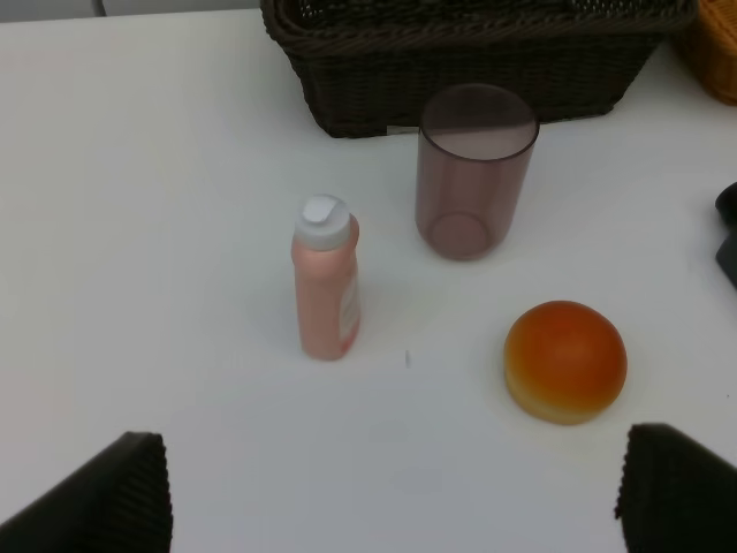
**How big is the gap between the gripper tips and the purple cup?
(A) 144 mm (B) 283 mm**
(B)

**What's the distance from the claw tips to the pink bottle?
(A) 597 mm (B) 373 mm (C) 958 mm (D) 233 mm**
(D)

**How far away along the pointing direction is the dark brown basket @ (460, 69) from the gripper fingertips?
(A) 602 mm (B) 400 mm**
(B)

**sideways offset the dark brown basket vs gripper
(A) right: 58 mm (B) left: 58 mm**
(A)

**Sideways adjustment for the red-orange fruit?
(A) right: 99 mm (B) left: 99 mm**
(A)

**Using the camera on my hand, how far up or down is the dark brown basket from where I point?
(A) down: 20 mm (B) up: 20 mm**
(B)

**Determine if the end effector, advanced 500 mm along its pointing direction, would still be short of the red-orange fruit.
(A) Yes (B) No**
(B)

